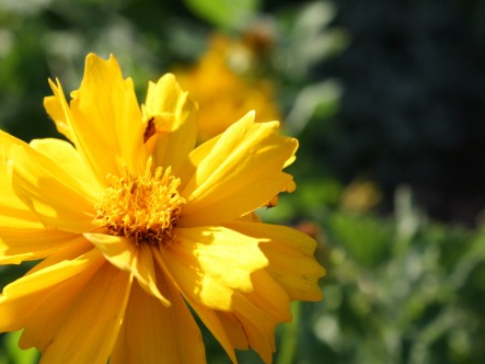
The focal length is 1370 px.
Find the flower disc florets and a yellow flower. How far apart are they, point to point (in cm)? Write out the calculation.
Flower disc florets: at (141, 205), depth ≈ 20.5 cm
Yellow flower: at (134, 239), depth ≈ 20.6 cm
Offset in the image plane ≈ 0.5 cm
Depth offset = 20.6 − 20.5 = 0.1 cm
Straight-line distance = √(offset in the image plane² + depth offset²) = √(0.5² + 0.1²) = 0.5 cm
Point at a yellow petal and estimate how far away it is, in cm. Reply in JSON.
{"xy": [0, 242], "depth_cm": 19.7}
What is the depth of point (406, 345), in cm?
28.8
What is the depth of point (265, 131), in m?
0.198
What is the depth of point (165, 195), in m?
0.207
